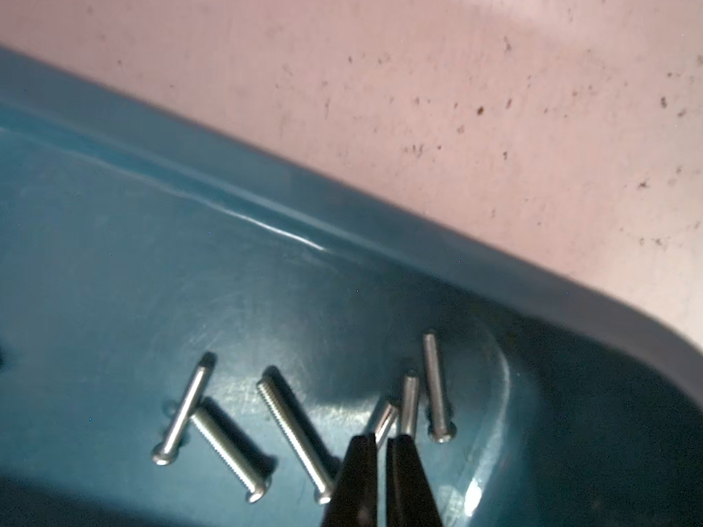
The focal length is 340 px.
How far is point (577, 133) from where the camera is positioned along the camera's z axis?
96mm

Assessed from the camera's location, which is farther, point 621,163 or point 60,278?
point 60,278

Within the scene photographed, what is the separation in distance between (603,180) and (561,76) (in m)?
0.03

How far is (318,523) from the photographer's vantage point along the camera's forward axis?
125mm

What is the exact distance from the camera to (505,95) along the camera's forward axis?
9.6 centimetres

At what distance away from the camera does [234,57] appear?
0.10 metres

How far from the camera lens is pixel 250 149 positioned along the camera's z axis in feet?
0.34

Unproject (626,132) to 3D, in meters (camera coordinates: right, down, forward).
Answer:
(0.083, -0.037, 0.094)

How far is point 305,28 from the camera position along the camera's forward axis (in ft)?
0.32

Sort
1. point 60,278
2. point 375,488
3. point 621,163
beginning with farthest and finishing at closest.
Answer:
point 60,278, point 621,163, point 375,488

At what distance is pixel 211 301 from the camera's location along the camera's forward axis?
4.48 inches

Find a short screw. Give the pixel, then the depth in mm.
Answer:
(386, 416), 114 mm

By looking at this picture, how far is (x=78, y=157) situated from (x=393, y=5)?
98 mm

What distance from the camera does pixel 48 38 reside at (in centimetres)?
10.5

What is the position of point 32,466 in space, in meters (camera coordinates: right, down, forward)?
(-0.105, 0.063, 0.130)

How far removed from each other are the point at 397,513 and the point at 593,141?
0.349ft
